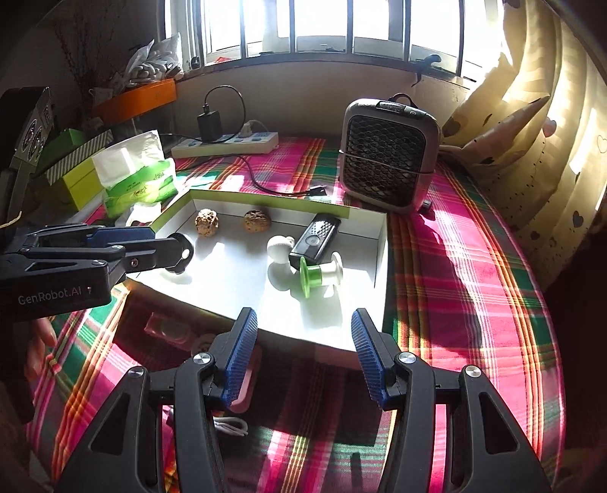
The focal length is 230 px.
> Can you work out the 3D position of the spool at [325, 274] relative to the camera? Please use x right, y down, z forward and give the numbers in mm.
(19, 16, 180)
> What are the coordinates, in mm, of the black remote in a camera-centered frame with axes x right, y down, z forward?
(19, -21, 217)
> pos of the white ball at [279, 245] relative to cam, x right, y down, z forward, in mm
(-20, -8, 207)
